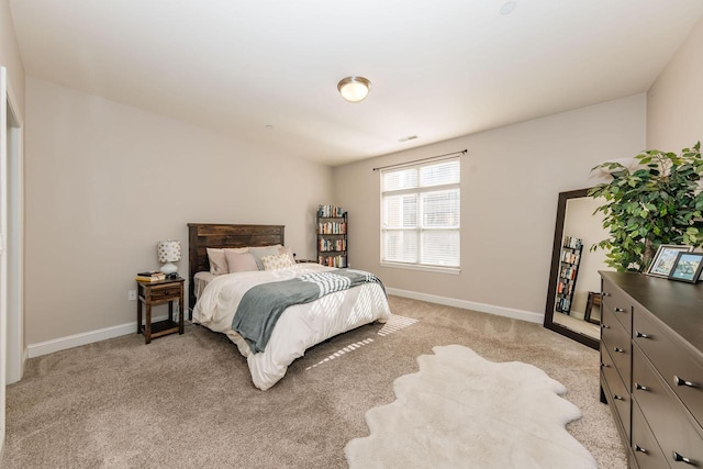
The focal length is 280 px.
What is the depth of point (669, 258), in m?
1.684
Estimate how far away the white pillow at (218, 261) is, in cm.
356.8
